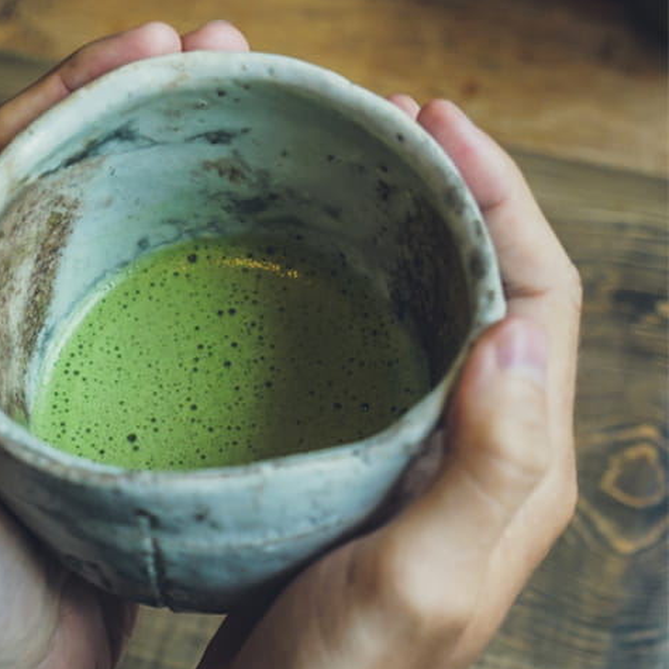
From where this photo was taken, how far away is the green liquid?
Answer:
Around 42.8 cm
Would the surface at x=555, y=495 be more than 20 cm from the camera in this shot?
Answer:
Yep
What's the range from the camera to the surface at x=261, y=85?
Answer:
Around 38.5 cm
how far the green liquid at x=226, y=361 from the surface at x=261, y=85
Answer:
Around 7.2 cm
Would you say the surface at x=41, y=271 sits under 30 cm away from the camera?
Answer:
Nope
